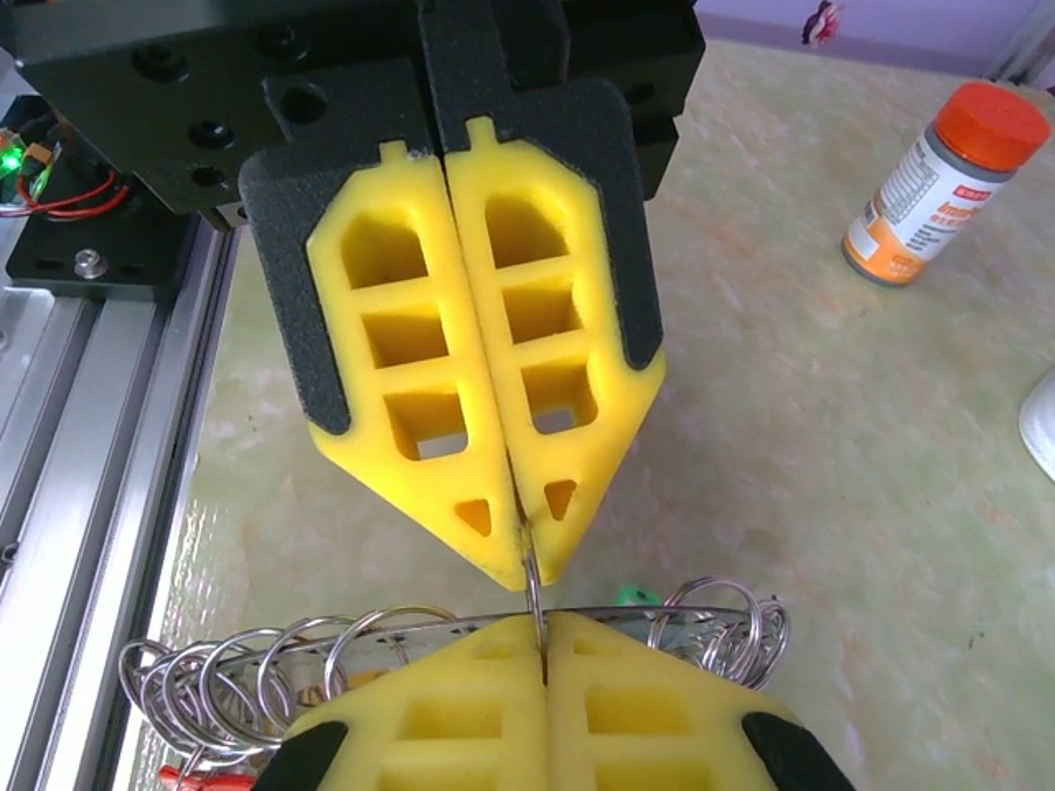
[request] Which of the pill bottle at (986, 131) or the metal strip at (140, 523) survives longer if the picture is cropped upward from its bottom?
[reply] the pill bottle
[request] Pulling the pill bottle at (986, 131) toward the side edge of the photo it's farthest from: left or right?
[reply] left
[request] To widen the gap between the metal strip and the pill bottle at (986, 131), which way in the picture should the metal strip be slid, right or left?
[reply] left
